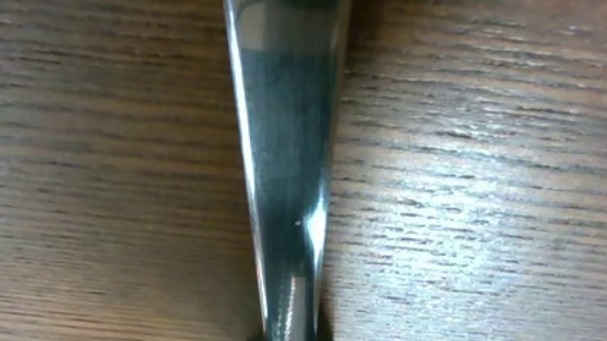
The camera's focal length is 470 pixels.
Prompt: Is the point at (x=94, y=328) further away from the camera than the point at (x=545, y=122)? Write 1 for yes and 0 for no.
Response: 1

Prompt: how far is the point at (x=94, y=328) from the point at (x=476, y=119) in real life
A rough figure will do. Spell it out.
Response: three inches

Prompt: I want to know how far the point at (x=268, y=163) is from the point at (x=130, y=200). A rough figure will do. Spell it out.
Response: one inch

